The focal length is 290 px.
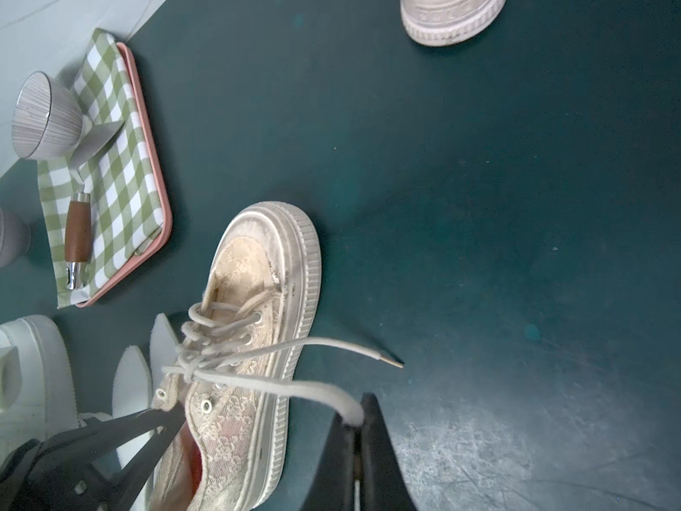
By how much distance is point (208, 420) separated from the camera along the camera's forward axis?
20.8cm

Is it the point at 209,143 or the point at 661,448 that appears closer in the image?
the point at 661,448

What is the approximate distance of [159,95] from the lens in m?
0.389

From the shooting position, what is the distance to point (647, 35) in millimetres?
170

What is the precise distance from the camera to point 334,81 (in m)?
0.268

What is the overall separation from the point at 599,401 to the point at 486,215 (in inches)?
4.88

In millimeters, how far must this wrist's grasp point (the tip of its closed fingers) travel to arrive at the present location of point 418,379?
136

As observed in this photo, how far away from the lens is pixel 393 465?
72mm

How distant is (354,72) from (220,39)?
0.199m

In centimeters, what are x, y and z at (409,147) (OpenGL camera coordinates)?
(5.7, 8.3, -23.2)

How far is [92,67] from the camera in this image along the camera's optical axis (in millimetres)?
422

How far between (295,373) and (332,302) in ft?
0.232

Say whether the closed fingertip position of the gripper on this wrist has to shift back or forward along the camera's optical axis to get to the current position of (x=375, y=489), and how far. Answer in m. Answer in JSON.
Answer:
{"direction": "back", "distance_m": 0.029}

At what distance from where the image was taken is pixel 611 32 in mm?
178

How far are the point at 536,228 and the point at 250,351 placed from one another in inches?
8.59

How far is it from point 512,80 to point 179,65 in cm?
39.3

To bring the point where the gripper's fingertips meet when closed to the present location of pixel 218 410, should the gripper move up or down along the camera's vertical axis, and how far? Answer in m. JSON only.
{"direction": "down", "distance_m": 0.054}

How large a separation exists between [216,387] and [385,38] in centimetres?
30.0

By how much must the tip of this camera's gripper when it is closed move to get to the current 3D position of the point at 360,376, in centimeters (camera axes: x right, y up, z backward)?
(1.4, -4.2, -13.9)

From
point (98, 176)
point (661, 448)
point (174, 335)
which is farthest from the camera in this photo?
point (98, 176)

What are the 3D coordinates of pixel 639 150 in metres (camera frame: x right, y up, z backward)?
(0.182, 0.060, -0.168)

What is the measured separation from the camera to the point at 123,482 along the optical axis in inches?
8.15

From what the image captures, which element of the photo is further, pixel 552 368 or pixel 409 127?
pixel 409 127

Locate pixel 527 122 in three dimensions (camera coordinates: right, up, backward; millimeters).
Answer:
(131, 87, -196)

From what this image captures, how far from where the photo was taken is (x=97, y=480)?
200mm

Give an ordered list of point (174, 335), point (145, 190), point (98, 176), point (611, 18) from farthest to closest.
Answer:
1. point (98, 176)
2. point (145, 190)
3. point (174, 335)
4. point (611, 18)

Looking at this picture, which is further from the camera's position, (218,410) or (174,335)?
(174,335)
